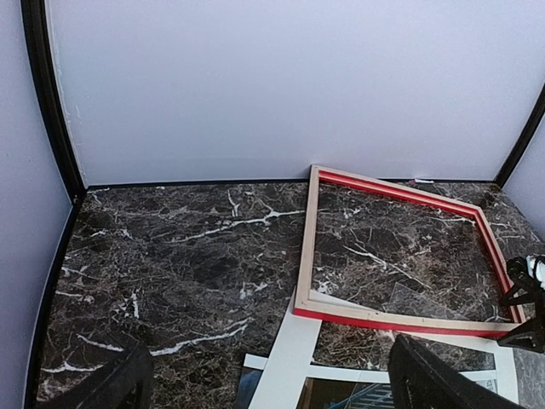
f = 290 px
The depth of the spot at pixel (472, 48) is 17.8 in.
Going straight from the spot at pixel (472, 48) to the spot at pixel (226, 146) covers 22.4 in.
Relative to the camera, the spot at pixel (489, 40) sits at a depth of 17.2 in.
Comparing the spot at pixel (184, 195) and the spot at pixel (294, 364), the more distant object is the spot at pixel (184, 195).
As far as I can tell, the spot at pixel (226, 146) is 21.0 in from the camera.
The camera is separated from the spot at pixel (198, 185) by 21.5 in.
